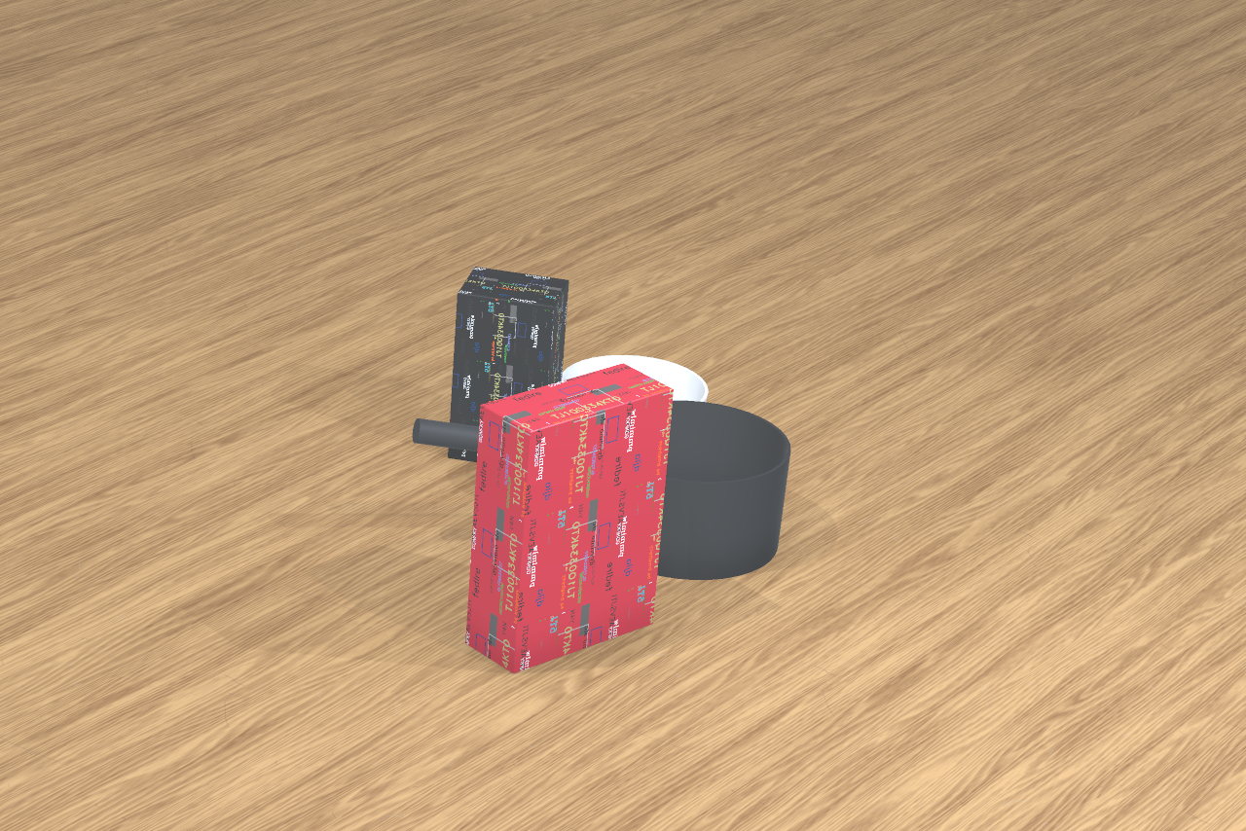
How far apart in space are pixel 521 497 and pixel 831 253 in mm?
1038

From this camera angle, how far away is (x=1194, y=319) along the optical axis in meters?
3.636

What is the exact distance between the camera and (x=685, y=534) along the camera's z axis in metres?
2.988

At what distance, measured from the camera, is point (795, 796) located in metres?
2.687

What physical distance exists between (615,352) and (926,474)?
37.5 cm

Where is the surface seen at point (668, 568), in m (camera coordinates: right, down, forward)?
(0.039, 0.133, 3.005)

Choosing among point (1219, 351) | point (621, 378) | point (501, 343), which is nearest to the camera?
point (621, 378)

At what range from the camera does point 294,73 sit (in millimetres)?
4131

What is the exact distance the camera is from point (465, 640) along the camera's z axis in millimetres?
2870

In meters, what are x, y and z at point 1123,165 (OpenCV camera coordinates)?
(0.586, -0.292, 4.052)

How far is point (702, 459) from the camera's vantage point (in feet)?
10.295

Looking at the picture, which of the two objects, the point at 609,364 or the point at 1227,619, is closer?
the point at 1227,619

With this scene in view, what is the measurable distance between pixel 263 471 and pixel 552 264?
1.972 ft

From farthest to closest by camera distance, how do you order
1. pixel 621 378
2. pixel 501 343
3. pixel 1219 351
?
1. pixel 1219 351
2. pixel 501 343
3. pixel 621 378

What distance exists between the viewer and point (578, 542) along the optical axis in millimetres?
2826

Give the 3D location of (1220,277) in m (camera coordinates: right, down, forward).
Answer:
(0.647, -0.149, 3.750)

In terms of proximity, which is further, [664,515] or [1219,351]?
[1219,351]

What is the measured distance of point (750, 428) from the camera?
3.107 metres

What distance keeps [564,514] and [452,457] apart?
40.8cm

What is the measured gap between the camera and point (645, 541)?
288.2 cm

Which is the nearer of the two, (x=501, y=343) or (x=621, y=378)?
(x=621, y=378)

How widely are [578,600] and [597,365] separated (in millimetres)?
494
